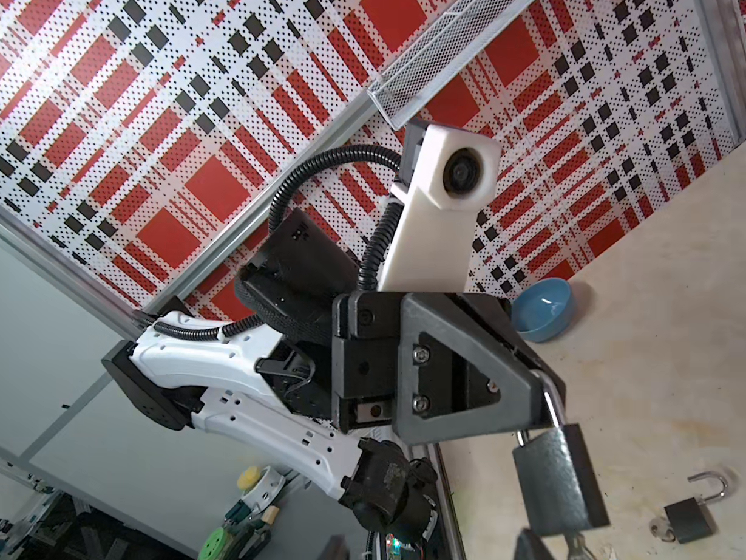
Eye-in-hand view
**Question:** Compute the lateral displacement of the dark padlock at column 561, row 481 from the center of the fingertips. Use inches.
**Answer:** Right 1.7 inches.

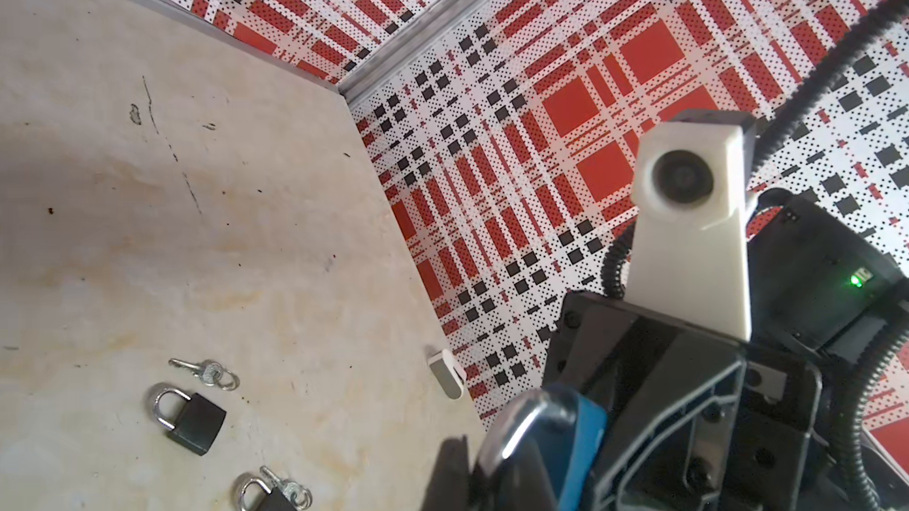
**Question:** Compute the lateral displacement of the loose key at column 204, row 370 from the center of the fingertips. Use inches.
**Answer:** Left 8.7 inches.

